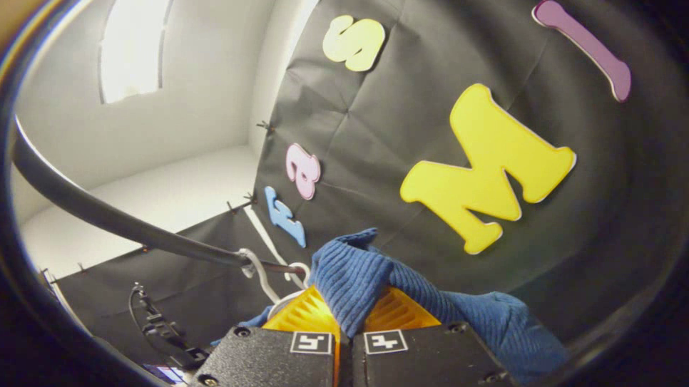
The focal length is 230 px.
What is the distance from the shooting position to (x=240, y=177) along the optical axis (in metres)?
2.026

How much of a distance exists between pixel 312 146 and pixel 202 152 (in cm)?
172.7

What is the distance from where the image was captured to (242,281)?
3.353ft

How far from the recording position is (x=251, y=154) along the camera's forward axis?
2.183 metres

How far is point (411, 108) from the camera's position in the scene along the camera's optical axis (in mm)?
512

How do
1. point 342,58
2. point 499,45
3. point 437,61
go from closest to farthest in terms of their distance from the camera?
1. point 499,45
2. point 437,61
3. point 342,58

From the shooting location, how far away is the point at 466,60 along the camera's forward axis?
1.183ft

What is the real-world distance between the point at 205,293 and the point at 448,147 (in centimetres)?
127.1

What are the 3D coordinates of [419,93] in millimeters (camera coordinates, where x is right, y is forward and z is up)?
(181, 482, 274)

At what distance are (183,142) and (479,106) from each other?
2207mm

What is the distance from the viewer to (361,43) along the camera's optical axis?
0.539m

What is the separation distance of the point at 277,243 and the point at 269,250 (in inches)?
4.08

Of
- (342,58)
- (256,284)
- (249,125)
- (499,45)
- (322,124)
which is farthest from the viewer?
(249,125)

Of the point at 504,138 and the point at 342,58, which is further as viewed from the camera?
the point at 342,58

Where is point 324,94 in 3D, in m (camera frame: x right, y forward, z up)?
(-0.069, 0.714, 0.385)

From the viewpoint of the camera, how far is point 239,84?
1.586m

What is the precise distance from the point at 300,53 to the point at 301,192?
2.189 feet

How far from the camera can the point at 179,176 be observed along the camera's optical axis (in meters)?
1.744

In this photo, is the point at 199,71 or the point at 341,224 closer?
the point at 341,224

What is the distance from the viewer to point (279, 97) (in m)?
0.913

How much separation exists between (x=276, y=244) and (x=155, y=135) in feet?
4.851

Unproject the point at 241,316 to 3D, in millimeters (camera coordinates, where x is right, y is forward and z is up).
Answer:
(-509, 896, -707)

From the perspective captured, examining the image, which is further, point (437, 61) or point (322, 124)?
point (322, 124)
